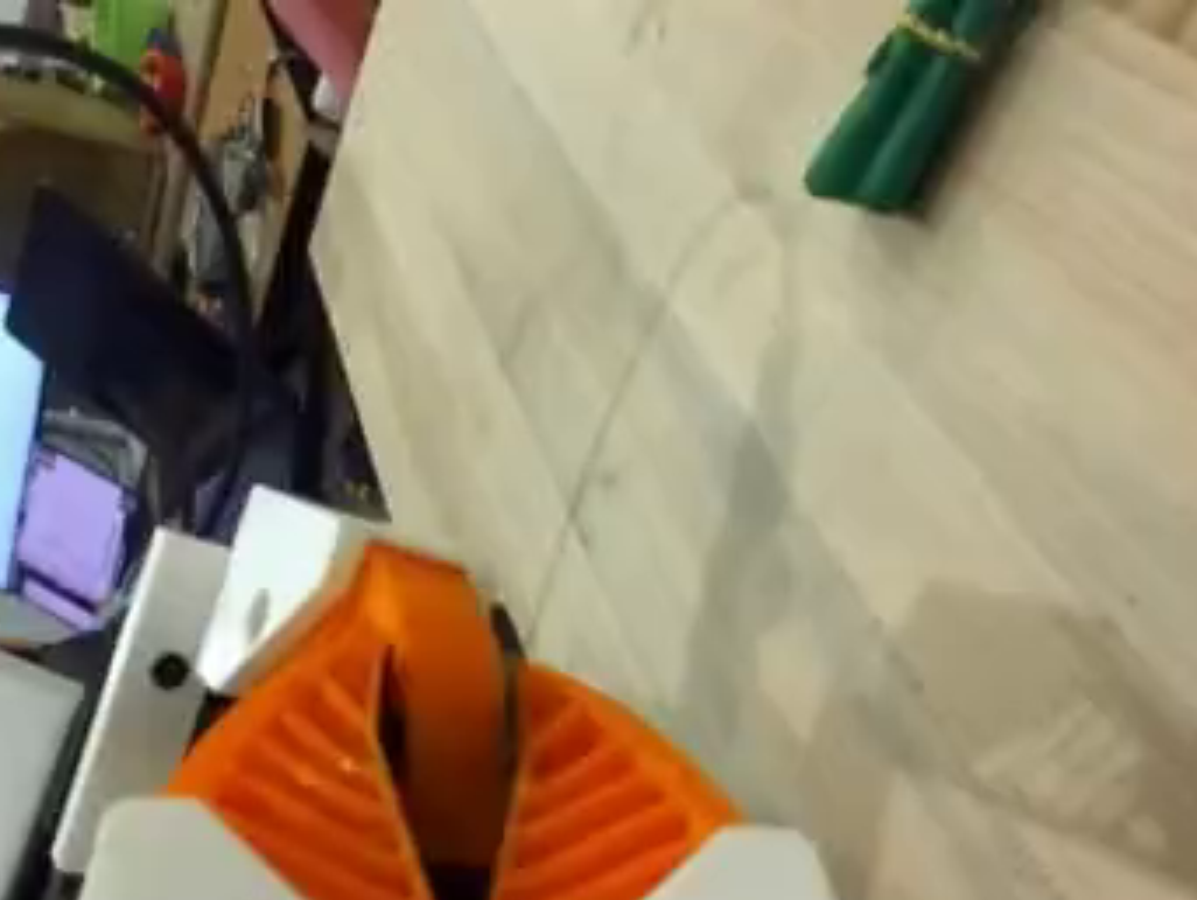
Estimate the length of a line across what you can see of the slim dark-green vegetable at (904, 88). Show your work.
Real size ≈ 2.9 cm
Opposite edges: (864, 66), (968, 124)
Size in pixels = √((968 − 864)² + (124 − 66)²) = 119 px
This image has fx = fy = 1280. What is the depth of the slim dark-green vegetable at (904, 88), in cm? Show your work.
Distance = focal length × real size / size in pixels = 1280 × 2.9 / 119 = 31.2 cm
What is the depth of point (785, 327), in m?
0.38
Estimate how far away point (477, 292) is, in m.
0.59
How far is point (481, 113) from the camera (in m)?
0.61
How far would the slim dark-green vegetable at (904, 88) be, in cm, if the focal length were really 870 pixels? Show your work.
Distance = focal length × real size / size in pixels = 870 × 2.9 / 119 = 21.2 cm
